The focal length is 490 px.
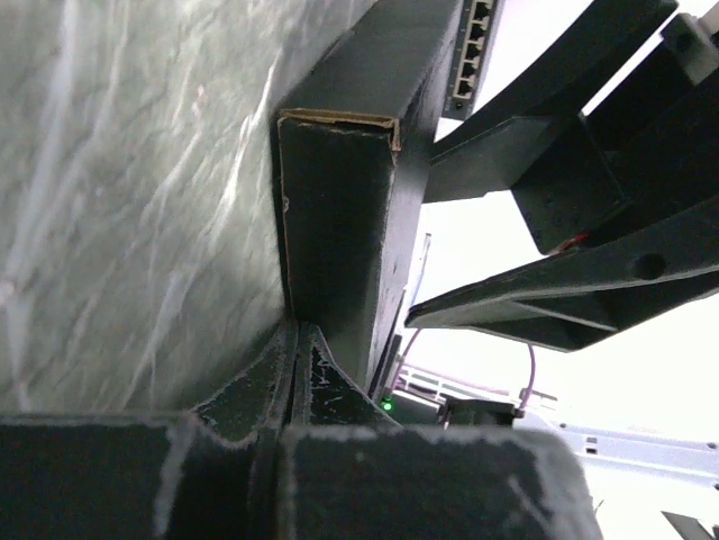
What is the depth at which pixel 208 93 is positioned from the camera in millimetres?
78

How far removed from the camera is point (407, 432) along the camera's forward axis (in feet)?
0.112

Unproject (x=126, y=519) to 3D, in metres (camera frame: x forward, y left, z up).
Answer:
(0.029, 0.015, -0.016)

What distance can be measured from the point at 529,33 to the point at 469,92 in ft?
0.541

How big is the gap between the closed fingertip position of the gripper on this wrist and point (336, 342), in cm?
1.3

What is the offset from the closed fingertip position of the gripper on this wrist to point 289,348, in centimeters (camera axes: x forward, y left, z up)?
(-3.2, -0.1, 0.0)

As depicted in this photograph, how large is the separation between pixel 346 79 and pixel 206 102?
46mm

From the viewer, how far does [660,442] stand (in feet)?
1.387

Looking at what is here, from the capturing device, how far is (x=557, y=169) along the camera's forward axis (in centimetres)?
21.6

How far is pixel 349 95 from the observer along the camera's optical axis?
0.108 m

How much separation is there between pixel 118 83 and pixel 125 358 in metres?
0.042

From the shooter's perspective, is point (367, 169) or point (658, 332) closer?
point (367, 169)

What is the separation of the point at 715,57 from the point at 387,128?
131 mm

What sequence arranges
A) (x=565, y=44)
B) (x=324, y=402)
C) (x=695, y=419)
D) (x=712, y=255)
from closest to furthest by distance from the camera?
(x=324, y=402), (x=712, y=255), (x=565, y=44), (x=695, y=419)

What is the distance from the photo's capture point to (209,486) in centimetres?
4.0

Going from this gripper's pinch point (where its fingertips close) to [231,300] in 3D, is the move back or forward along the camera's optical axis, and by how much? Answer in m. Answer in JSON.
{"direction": "back", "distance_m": 0.039}

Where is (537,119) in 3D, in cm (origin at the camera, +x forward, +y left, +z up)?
(19.0, -6.7, 5.7)

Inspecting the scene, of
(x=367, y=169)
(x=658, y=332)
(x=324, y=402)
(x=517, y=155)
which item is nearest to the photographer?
(x=324, y=402)

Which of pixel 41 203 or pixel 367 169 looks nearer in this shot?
pixel 41 203

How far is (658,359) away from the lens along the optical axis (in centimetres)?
72.4

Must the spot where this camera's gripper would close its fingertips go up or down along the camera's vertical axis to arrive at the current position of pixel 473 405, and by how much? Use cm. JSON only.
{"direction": "down", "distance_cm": 11.7}

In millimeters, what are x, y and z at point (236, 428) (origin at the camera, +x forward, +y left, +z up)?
(71, 19, -24)

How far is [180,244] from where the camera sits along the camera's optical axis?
8.2cm

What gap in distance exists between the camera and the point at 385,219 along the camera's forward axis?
0.117 meters

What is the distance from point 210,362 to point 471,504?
86mm

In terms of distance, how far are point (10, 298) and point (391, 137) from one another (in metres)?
0.075

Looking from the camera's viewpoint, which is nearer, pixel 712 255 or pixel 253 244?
pixel 253 244
